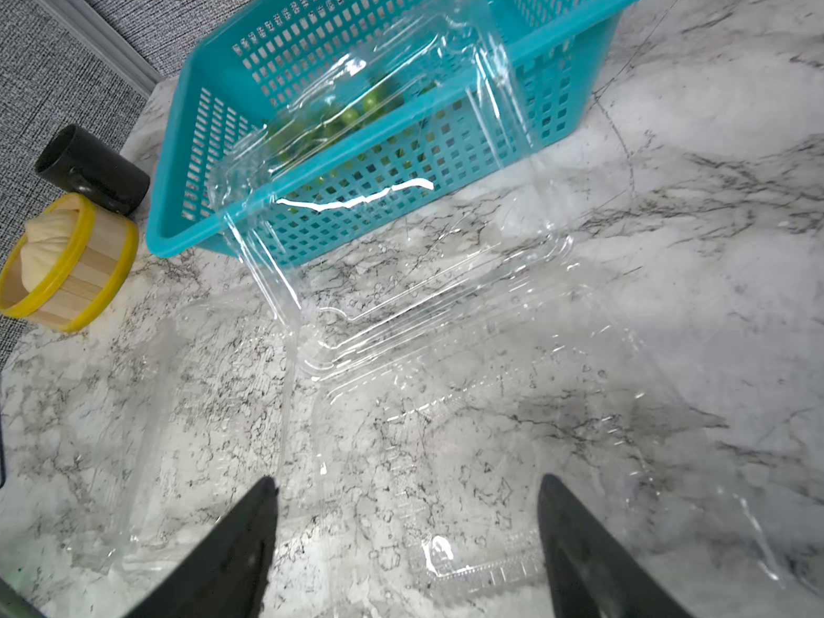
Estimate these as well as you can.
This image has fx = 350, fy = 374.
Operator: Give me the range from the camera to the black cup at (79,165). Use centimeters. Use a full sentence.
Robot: The distance from the camera to the black cup at (79,165) is 46.1 cm.
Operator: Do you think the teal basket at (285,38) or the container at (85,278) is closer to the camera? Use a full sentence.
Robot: Of the teal basket at (285,38) and the container at (85,278), the shallower in depth is the teal basket.
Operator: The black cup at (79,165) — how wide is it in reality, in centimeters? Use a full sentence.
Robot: The estimated width of the black cup at (79,165) is 7.0 cm.
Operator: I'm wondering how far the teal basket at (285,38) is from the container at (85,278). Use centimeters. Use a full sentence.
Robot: The distance from the container at (85,278) to the teal basket at (285,38) is 36.0 cm.
